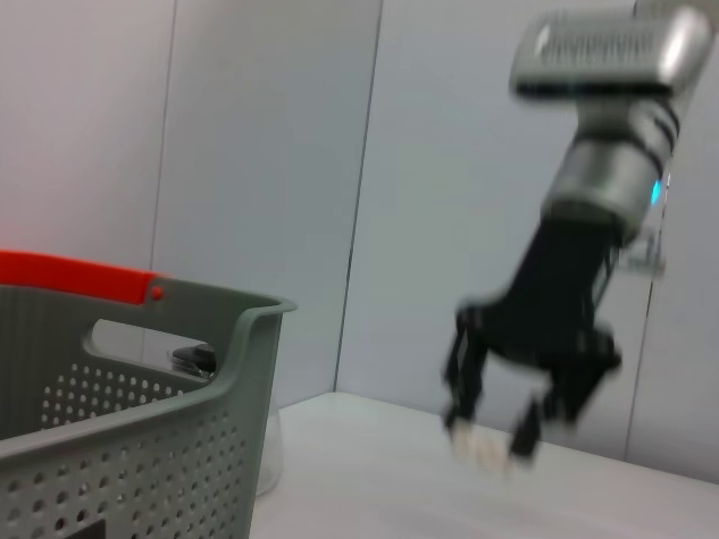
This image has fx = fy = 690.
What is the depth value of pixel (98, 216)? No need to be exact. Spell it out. Fifty-eight centimetres
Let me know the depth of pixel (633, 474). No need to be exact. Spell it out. Seventy-nine centimetres
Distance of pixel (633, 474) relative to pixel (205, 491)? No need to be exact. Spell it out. Sixty-one centimetres
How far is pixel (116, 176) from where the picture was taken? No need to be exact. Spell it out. Fifty-nine centimetres
